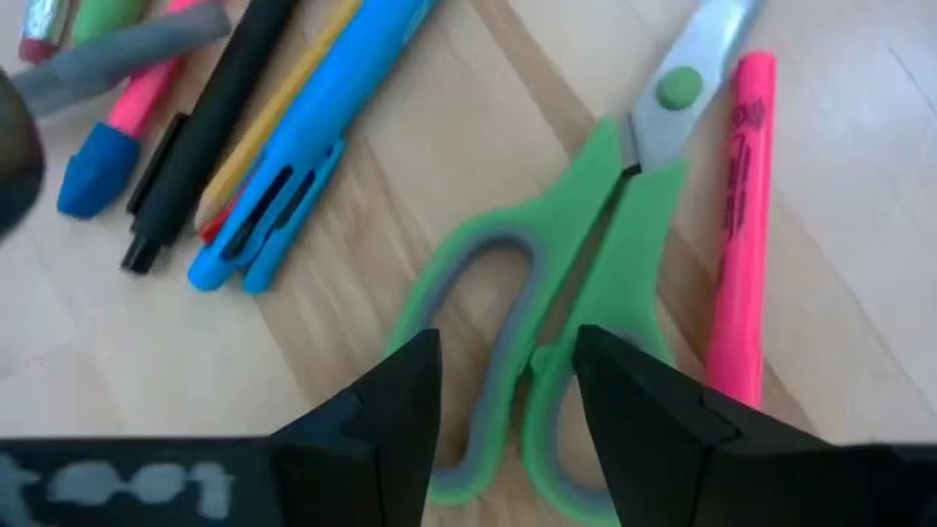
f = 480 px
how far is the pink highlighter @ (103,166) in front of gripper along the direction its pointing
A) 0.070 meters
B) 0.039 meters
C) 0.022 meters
C
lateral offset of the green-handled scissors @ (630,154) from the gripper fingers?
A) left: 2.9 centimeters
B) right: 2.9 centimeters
B
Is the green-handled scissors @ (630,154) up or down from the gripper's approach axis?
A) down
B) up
B
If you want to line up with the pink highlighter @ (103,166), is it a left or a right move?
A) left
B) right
A
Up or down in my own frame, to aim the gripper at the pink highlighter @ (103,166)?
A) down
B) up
B
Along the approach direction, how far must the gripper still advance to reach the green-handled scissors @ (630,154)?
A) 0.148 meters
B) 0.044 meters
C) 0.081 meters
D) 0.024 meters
D
